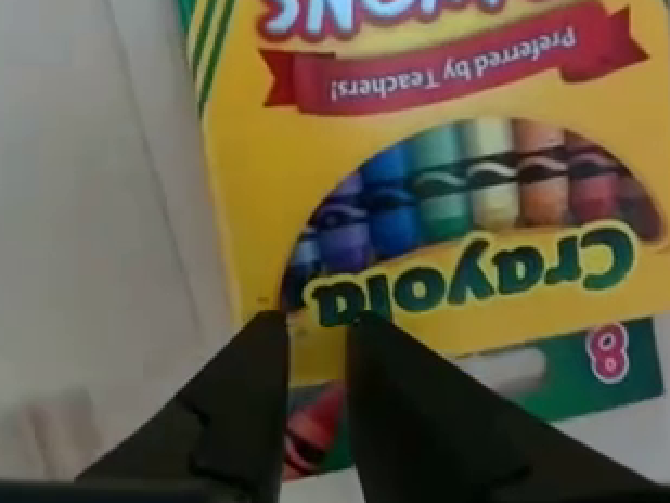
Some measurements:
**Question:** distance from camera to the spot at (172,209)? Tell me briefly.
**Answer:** 10.6 centimeters or so.

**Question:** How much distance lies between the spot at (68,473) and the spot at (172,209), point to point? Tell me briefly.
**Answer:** Close to 4.8 centimeters.

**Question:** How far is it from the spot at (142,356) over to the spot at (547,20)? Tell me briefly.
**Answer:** About 7.8 centimeters apart.

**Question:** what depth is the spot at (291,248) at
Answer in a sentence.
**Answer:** The spot at (291,248) sits about 10.1 centimeters away.

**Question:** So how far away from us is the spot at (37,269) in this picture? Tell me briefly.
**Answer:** Approximately 10.5 centimeters.

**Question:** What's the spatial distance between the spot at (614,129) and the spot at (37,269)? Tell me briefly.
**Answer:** Looks like 8.8 centimeters.

